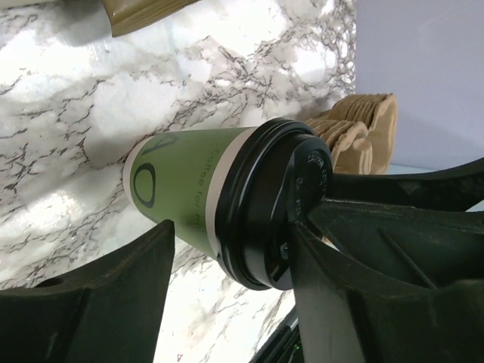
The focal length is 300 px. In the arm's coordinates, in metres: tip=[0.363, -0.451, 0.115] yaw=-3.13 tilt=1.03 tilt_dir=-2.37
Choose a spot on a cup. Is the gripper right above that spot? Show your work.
Cup: pixel (189, 181)
Where the gripper would land: (231, 222)
Error right in the picture ≈ -0.008 m
Error up in the picture ≈ 0.019 m
Picture right, in the arm's axes = (cos(yaw), sin(yaw)) = (cos(-3.13), sin(-3.13)) = (-1.000, -0.012)
Picture up, in the arm's axes = (-sin(yaw), cos(yaw)) = (0.012, -1.000)
Move = error right · picture right + error up · picture up = -0.008 · (-1.000, -0.012) + 0.019 · (0.012, -1.000) = (0.008, -0.019) m
Goal = tip + move = (0.363, -0.451) + (0.008, -0.019) = (0.371, -0.470) m
Distance to move = √(0.008² + (-0.019)²) = 0.021 m
Lined up (within 0.02 m)? 0.021 ≥ 0.02, so no
